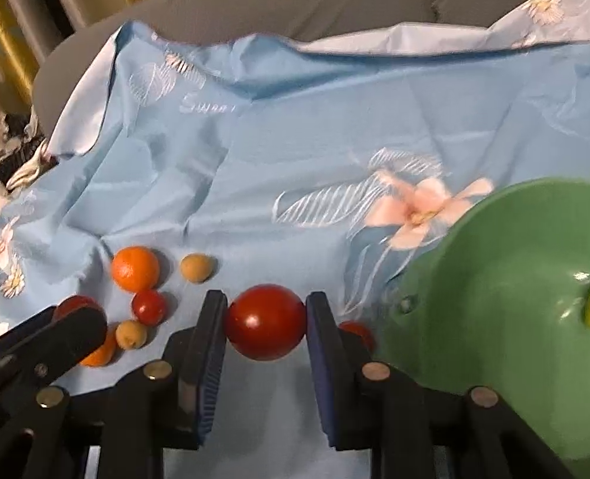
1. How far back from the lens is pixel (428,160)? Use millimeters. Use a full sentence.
From the lens, pixel (428,160) is about 317 mm away.
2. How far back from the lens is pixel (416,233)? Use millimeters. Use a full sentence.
From the lens, pixel (416,233) is about 234 mm away.
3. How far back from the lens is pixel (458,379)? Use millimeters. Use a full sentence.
From the lens, pixel (458,379) is about 193 mm away.
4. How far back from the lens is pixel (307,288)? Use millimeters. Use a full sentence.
From the lens, pixel (307,288) is about 278 mm away.
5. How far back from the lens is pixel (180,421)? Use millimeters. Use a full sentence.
From the lens, pixel (180,421) is about 67 mm away.
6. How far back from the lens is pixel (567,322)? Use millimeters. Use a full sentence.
From the lens, pixel (567,322) is about 193 mm away.
